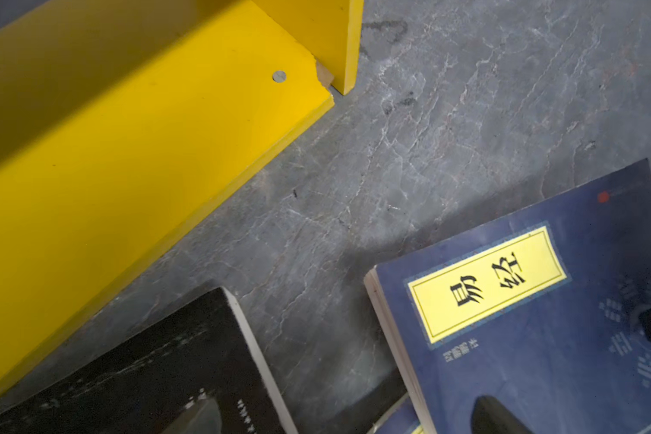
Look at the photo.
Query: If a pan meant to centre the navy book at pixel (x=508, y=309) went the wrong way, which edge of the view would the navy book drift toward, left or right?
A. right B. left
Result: A
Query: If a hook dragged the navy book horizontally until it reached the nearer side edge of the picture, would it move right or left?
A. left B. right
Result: B
